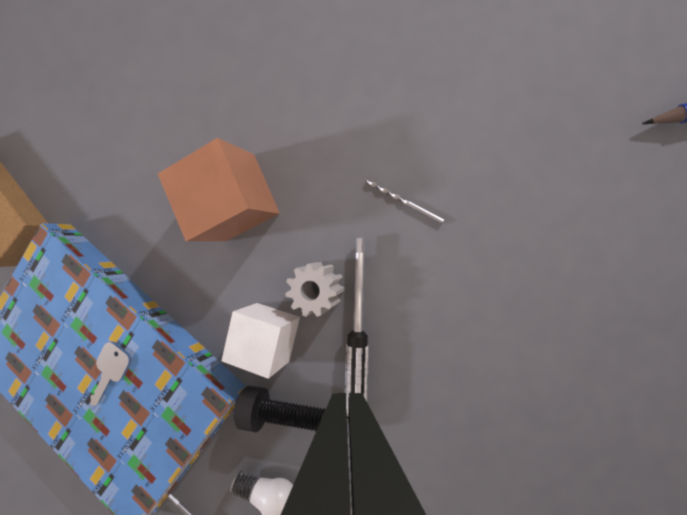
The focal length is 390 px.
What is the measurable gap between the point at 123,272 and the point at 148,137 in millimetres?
112

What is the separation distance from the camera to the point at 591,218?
0.236 meters

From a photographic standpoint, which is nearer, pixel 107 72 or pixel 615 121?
pixel 615 121

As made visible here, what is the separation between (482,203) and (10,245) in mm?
376

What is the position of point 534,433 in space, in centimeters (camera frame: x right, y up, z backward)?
(12.3, -11.3, -25.0)

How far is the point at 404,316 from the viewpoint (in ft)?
0.875

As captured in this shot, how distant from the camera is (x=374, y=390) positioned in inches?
10.80

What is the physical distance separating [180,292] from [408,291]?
0.180 meters

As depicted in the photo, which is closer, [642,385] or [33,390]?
[642,385]

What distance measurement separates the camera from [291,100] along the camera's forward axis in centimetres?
28.0

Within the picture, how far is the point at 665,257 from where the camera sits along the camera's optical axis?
0.228 metres

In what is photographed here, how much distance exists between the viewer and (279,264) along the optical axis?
0.288 m

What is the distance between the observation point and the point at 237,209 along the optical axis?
0.788 ft

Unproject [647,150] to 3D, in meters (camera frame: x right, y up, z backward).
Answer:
(0.178, 0.063, -0.227)

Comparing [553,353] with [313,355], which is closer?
[553,353]

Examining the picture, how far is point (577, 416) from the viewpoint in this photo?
0.243 meters

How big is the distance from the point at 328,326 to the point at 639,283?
0.647 feet
